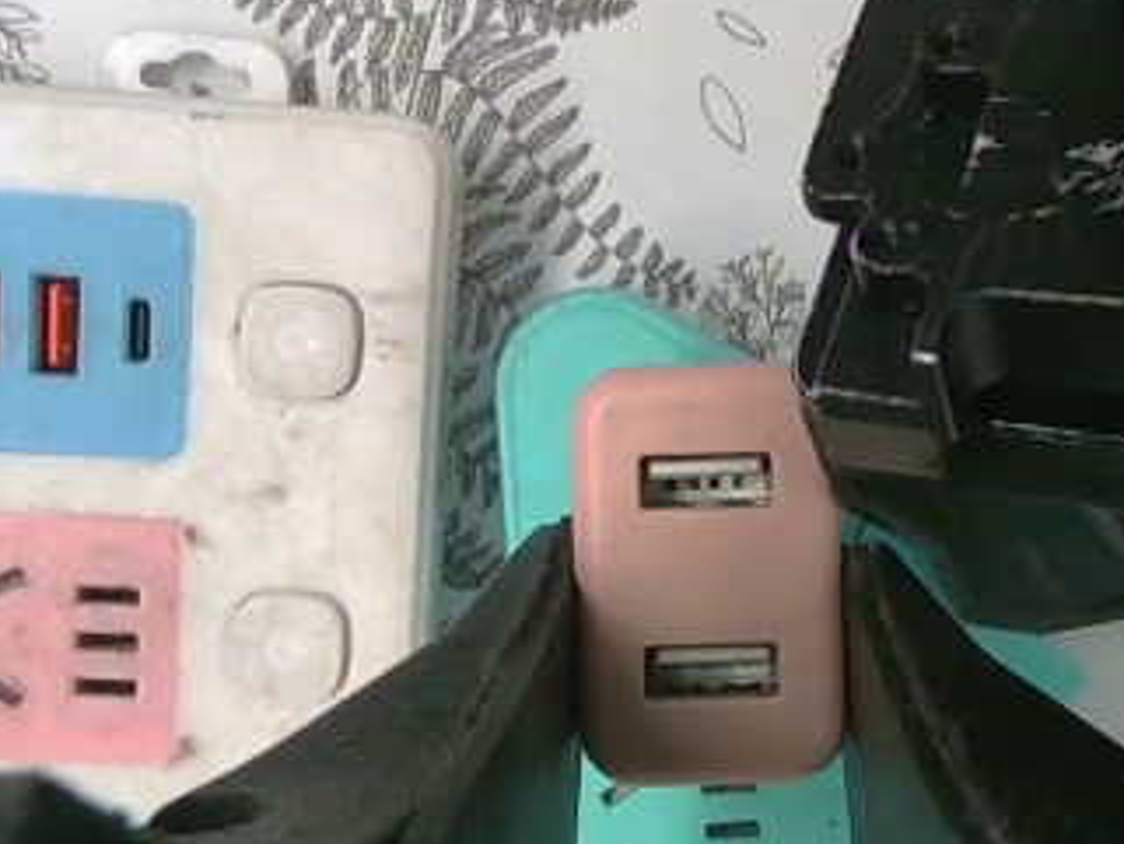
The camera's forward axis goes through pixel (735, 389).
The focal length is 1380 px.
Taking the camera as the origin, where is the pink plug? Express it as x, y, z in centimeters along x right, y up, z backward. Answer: (-0.2, -1.7, -12.8)
